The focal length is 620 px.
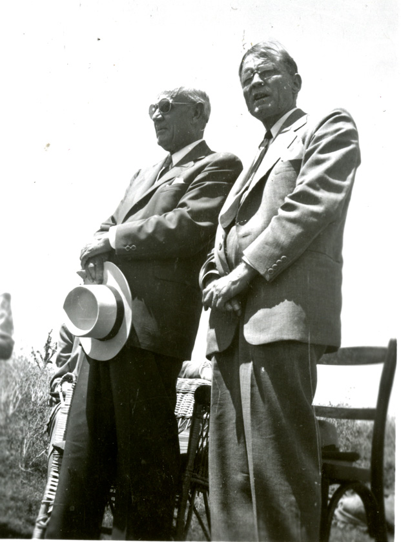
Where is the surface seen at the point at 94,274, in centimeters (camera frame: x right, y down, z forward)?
(-50, 2, 293)

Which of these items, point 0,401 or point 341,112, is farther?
point 0,401

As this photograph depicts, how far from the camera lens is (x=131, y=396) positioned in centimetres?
268

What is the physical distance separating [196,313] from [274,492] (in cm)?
91

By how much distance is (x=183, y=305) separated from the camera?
279 centimetres

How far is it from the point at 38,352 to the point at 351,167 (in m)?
1.78

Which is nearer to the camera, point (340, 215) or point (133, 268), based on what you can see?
point (340, 215)

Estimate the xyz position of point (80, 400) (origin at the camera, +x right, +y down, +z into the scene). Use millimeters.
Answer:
(-544, 585, 2797)

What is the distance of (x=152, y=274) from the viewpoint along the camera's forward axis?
110 inches

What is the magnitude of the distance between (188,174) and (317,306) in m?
0.99

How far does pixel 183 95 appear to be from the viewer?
3.03 meters

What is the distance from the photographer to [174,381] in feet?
9.14

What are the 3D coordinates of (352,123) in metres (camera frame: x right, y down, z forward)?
(0.61, -0.59, 2.45)

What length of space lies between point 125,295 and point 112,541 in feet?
3.41

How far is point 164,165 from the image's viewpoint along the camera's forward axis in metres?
3.10

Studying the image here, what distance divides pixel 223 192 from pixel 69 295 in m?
0.86

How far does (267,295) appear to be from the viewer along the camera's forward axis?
2.36 meters

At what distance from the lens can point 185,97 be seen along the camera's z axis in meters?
3.03

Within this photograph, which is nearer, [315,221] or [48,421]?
[315,221]

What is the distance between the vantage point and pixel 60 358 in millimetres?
3158

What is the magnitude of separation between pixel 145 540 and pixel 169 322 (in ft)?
2.99
